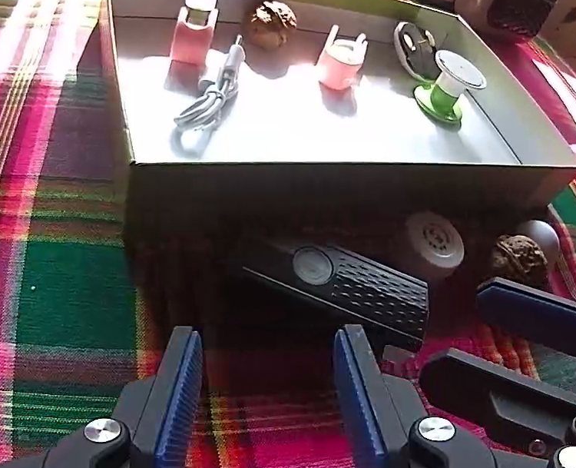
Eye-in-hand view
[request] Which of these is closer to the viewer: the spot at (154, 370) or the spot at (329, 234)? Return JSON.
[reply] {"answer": "spot at (154, 370)"}
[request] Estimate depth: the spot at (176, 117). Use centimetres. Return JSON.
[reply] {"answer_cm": 18.1}
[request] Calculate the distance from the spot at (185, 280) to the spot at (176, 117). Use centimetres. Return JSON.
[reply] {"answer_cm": 6.9}
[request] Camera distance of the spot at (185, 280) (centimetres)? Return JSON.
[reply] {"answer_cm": 15.2}
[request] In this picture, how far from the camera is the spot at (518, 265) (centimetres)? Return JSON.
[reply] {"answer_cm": 17.8}
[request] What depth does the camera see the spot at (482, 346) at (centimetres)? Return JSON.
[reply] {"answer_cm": 17.8}
